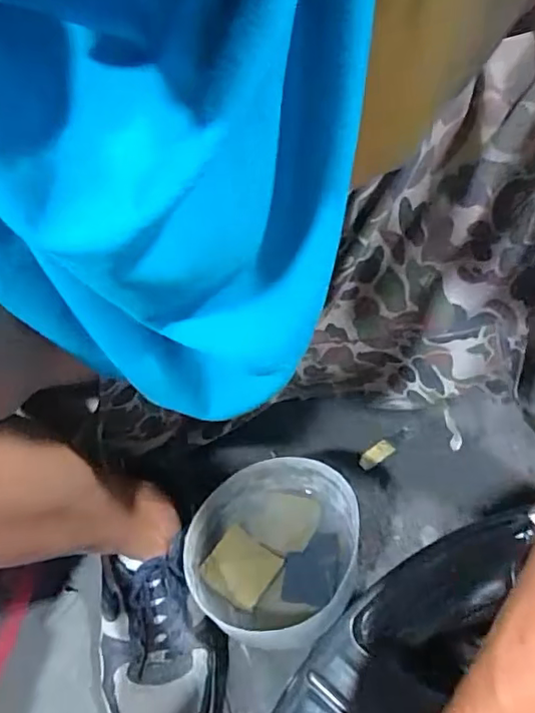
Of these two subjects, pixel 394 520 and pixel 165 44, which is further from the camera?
pixel 394 520

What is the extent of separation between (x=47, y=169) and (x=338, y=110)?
0.327 feet

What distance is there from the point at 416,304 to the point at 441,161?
10.7 cm

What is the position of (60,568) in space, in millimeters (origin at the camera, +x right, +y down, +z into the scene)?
(-239, 244, 654)

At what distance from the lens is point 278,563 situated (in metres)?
0.548

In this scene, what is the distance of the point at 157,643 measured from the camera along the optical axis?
510 millimetres

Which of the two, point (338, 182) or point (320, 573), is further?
point (320, 573)

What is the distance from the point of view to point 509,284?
0.395 meters

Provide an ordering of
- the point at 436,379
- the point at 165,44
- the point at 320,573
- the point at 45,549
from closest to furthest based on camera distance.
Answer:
the point at 165,44
the point at 45,549
the point at 436,379
the point at 320,573

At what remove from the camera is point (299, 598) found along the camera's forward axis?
0.540 metres

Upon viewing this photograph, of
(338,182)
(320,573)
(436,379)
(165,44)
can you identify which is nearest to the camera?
(165,44)

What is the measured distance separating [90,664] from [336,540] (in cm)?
27.1

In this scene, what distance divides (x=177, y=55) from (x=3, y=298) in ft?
0.431

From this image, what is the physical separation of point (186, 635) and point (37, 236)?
446 millimetres

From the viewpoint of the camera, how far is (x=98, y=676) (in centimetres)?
55.0

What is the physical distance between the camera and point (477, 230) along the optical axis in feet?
1.253

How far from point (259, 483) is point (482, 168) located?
363mm

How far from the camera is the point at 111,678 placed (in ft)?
1.698

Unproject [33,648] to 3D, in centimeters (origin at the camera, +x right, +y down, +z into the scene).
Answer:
(-23.8, 29.7, 57.6)

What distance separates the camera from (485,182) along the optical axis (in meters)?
0.362

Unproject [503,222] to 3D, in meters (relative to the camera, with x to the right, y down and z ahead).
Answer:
(0.153, -0.087, 0.367)

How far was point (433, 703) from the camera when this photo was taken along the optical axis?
1.043 feet
